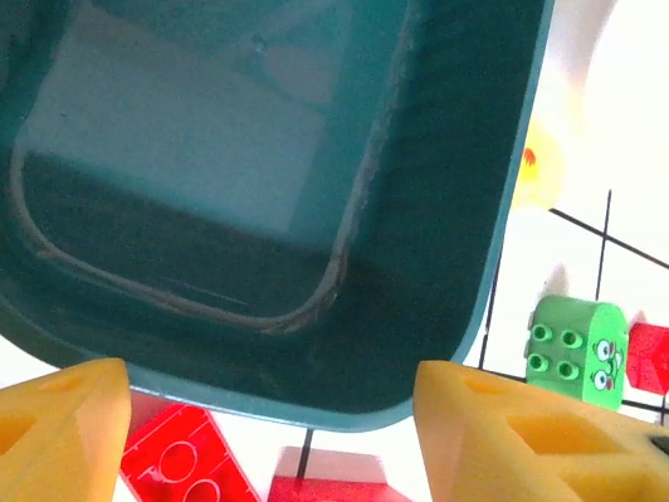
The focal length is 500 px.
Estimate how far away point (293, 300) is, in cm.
20.1
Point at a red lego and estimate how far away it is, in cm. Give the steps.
Pixel: (648, 350)
Endpoints: (647, 323), (647, 390)
Size in the image = 390 - 323 = 67 px
Actual size ≈ 4.2 cm
Depth = focal length * actual size / size in the image = 500 * 4.2 / 67 = 31.3 cm
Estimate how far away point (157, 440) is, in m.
0.154
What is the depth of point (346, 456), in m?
0.214
